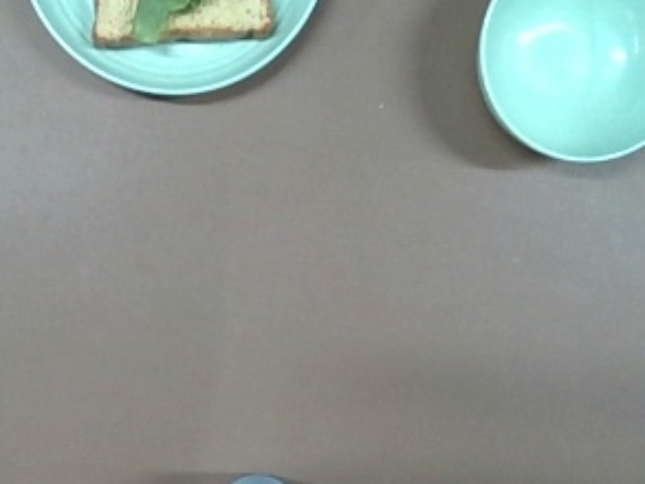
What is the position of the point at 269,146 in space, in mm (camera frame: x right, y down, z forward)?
(-37, -63, 585)

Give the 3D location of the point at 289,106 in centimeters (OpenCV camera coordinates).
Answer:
(-2.4, -8.8, 58.6)

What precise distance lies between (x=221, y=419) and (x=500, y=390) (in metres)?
0.196

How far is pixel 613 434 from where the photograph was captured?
61.6 centimetres

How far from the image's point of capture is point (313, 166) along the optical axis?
0.589 meters

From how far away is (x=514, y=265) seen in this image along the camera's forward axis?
1.989 ft

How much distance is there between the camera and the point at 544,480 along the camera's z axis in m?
0.611

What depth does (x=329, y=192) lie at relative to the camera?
59.0 centimetres

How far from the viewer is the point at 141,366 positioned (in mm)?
575

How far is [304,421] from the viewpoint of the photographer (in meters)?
0.589

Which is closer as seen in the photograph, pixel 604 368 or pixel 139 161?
pixel 139 161

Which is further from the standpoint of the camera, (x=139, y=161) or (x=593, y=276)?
(x=593, y=276)

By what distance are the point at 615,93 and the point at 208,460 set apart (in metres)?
0.362

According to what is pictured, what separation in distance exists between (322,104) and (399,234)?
10.1 cm

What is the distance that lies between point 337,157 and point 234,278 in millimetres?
106

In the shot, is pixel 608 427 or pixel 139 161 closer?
pixel 139 161

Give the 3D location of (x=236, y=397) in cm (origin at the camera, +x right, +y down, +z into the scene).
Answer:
(-6.0, 10.8, 58.3)

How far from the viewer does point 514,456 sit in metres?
0.608

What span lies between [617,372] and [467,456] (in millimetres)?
118

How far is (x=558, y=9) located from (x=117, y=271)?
332 mm

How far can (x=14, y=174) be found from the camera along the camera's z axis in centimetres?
56.4
